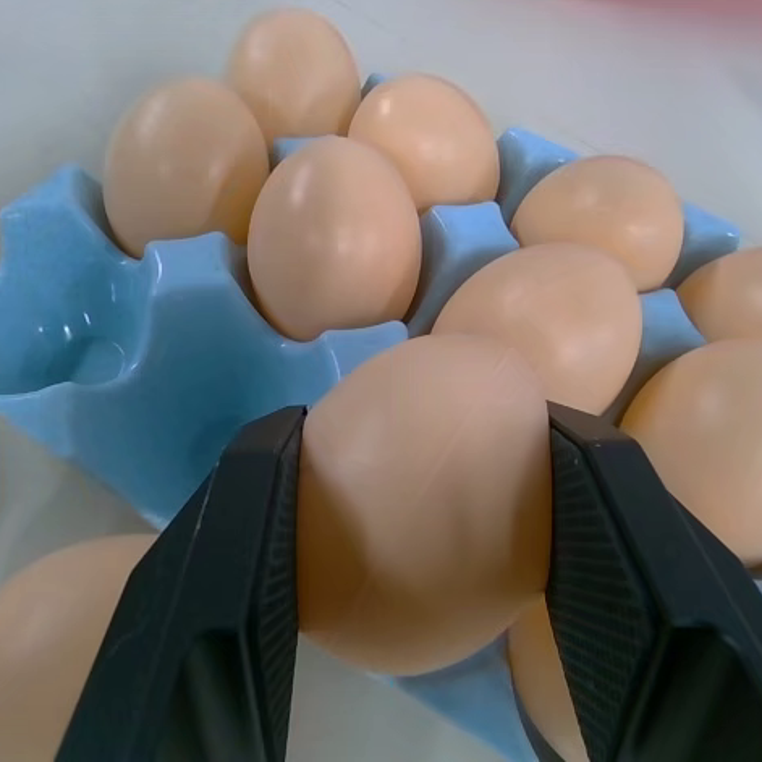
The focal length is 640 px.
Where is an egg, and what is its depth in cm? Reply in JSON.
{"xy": [424, 499], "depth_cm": 7.6}
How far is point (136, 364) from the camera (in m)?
0.130
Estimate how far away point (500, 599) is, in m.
0.080
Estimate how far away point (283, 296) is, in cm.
14.0
